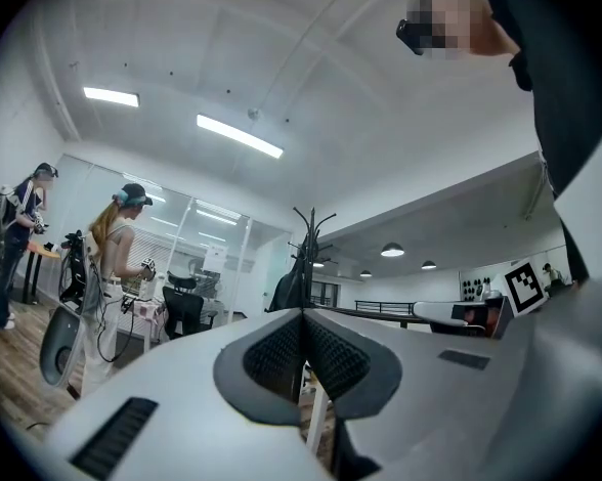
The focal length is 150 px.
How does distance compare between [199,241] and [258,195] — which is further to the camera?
[258,195]

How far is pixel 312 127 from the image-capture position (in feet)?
7.182

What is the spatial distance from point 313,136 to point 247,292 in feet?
9.625

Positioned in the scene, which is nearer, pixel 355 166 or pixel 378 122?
pixel 378 122

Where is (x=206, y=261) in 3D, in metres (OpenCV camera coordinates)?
(-1.464, 0.336, 2.187)

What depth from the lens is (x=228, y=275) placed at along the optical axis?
233.9cm

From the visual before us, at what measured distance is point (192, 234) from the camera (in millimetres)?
2158

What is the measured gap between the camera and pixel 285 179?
3.173 meters

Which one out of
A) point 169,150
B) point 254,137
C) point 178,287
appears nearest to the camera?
point 178,287

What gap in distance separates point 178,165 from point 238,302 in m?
2.617

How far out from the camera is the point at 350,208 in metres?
2.321

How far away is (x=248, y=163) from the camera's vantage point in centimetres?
271.6

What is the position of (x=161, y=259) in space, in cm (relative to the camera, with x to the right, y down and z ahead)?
(-203.4, 29.7, 181.4)

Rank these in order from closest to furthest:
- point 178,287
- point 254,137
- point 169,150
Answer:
point 178,287 < point 254,137 < point 169,150

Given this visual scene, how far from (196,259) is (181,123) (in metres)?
2.350

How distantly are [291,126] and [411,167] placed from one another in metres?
1.931

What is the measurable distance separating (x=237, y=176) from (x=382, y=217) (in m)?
2.624

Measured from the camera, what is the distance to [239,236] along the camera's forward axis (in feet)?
8.440

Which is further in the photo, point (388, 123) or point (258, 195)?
point (258, 195)

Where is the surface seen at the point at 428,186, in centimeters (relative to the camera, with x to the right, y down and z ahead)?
(134.6, -55.5, 130.7)

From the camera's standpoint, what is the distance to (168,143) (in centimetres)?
202.7

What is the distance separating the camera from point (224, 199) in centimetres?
254.2

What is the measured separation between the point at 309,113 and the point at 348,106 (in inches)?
23.61
